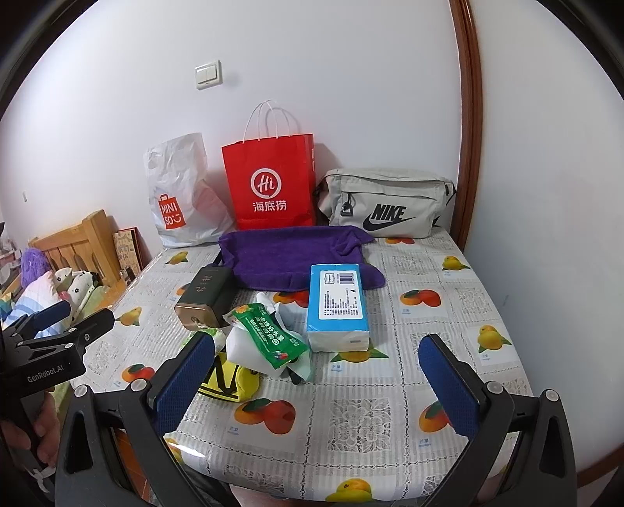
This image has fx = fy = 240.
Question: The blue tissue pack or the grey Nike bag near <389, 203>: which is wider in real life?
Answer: The grey Nike bag

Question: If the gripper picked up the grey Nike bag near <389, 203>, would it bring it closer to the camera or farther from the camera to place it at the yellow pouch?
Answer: Closer

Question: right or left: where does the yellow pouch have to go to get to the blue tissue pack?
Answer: Right

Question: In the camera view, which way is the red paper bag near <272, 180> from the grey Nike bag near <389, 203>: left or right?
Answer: Left

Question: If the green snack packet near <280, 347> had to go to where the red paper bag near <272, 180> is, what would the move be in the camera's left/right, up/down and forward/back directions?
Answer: 0.069 meters left, 0.331 meters up, 0.289 meters forward

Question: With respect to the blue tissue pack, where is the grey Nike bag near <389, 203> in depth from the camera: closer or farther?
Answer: Farther

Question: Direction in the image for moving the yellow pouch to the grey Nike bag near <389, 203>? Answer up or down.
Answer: Up

